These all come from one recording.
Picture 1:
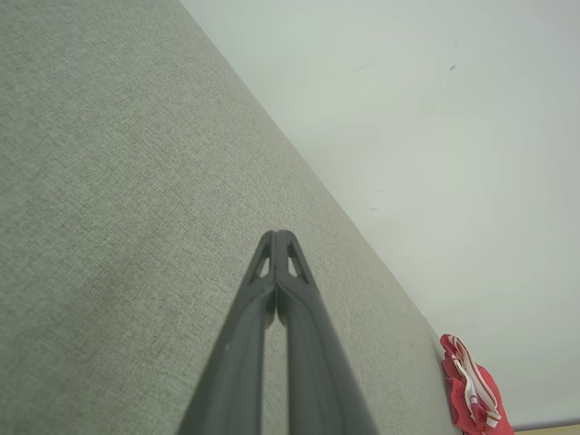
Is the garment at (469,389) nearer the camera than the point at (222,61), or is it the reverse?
The nearer to the camera, of the garment at (469,389) and the point at (222,61), is the point at (222,61).

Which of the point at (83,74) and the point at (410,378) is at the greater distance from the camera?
As for the point at (83,74) and the point at (410,378), the farther away is the point at (410,378).

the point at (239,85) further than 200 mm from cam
yes

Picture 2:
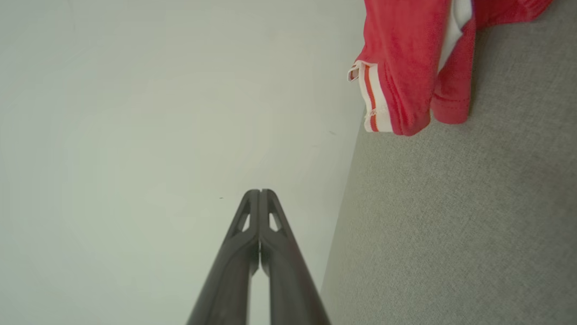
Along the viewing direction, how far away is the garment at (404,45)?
The distance from the camera to the garment at (404,45) is 157 mm.

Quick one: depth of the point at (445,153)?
The estimated depth of the point at (445,153) from the camera is 202 mm.

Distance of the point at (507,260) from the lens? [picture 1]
The estimated depth of the point at (507,260) from the camera is 683 mm.

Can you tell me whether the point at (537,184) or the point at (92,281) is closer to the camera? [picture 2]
Checking the point at (537,184) against the point at (92,281), the one with less depth is the point at (537,184).

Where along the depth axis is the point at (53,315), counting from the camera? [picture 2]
The distance between the lens and the point at (53,315) is 720 mm.

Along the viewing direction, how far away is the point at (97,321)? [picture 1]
The image puts the point at (97,321) at a depth of 125 mm.

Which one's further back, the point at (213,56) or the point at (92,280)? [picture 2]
From the camera's viewpoint, the farther of the point at (213,56) and the point at (92,280) is the point at (92,280).

